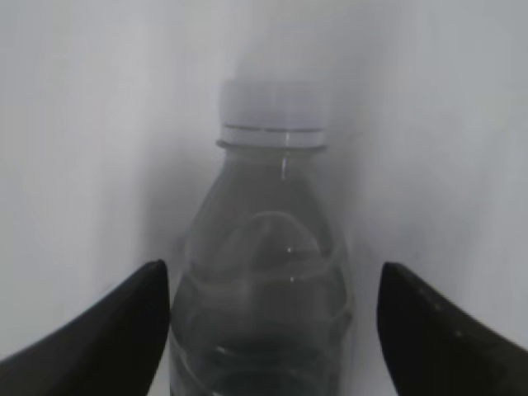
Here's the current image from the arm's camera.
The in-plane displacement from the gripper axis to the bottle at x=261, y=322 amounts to 0.4 centimetres to the left and 2.8 centimetres down.
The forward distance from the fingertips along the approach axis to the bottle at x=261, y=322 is 2.5 centimetres.
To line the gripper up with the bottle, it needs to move 0.4 centimetres to the left.
